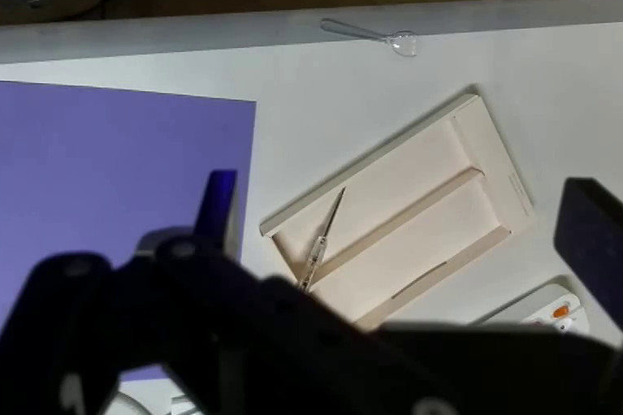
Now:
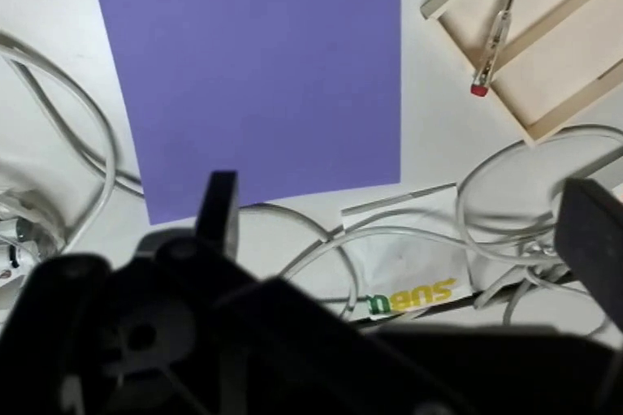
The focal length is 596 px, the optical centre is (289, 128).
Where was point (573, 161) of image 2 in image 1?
hidden
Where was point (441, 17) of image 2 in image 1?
[274, 236]
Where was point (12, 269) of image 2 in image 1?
out of view
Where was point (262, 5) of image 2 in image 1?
[131, 207]
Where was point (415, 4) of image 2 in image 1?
[255, 223]
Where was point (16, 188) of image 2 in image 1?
out of view
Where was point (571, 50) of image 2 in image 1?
[372, 273]
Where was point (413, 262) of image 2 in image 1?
out of view
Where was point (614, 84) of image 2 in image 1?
[403, 304]
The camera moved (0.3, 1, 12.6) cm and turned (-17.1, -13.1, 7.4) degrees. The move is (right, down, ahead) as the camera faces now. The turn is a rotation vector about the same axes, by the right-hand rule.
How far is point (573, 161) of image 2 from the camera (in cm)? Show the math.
Match in image 1: hidden, so can't triangulate
Depth ≈ 63.1 cm
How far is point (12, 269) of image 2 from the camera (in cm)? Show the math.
Match in image 1: out of view, so can't triangulate
Depth ≈ 57.7 cm
